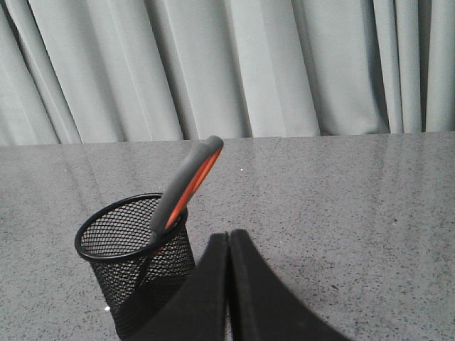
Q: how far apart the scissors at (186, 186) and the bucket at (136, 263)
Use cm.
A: about 8.0 cm
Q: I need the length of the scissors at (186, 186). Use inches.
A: about 2.8 in
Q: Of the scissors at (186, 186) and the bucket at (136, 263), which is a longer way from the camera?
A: the bucket
